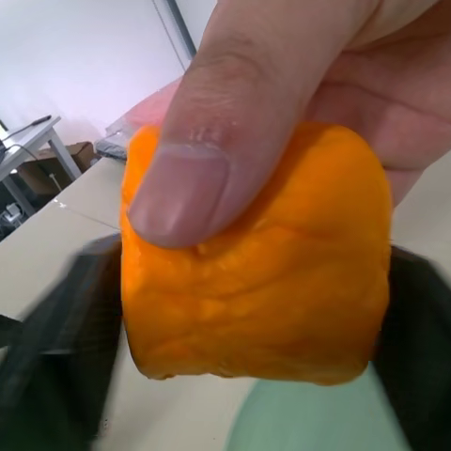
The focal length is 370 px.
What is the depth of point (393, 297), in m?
0.069
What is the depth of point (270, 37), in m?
0.067
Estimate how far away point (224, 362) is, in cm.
7.4
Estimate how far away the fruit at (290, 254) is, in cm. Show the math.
Real size ≈ 5.2 cm
Endpoints: (122, 254), (390, 254)
Size in the image = 390 − 122 = 268 px
Distance from the camera = focal length × real size ÷ size in the image = 370 × 5.2 ÷ 268 = 7.2 cm
